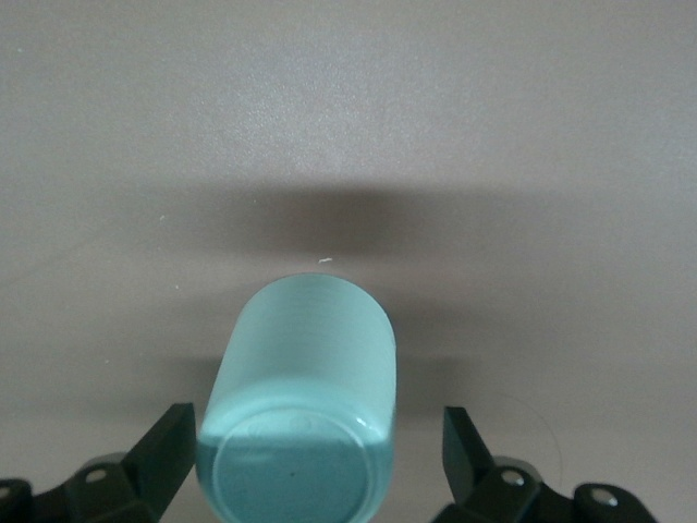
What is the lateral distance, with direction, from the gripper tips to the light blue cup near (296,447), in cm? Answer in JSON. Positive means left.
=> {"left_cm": 0.5}
